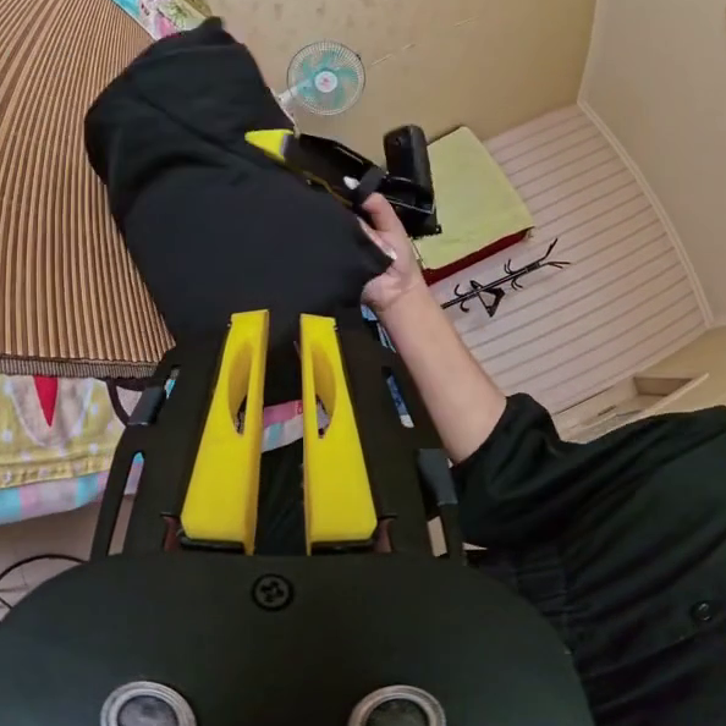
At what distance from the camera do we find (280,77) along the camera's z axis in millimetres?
1421

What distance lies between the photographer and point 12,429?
15.5cm

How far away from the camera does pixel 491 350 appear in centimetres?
254.5

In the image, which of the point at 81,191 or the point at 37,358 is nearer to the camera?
the point at 37,358

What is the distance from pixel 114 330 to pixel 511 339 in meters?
2.651

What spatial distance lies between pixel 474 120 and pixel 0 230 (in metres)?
3.124

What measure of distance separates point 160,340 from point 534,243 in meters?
2.879

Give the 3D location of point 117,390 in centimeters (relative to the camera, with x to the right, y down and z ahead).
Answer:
(-20.9, 2.9, 24.8)

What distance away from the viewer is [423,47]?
1515mm

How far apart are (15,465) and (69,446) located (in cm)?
4.9

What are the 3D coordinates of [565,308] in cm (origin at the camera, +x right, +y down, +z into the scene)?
(159.2, -37.4, 246.3)

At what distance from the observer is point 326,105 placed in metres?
1.365

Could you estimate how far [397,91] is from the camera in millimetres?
1824

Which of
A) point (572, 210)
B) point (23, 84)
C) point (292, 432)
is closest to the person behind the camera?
point (23, 84)

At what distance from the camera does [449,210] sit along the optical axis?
7.846ft

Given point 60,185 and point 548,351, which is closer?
point 60,185

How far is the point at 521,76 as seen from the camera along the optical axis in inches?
77.01

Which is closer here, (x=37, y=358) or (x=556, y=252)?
(x=37, y=358)

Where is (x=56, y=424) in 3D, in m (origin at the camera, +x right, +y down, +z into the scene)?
(-0.228, 0.055, 0.191)

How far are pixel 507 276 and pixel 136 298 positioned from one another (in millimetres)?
2527

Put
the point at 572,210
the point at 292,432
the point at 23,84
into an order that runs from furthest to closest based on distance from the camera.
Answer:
the point at 572,210
the point at 292,432
the point at 23,84

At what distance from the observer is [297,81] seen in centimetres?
127.2

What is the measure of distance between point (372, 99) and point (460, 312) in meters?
1.613
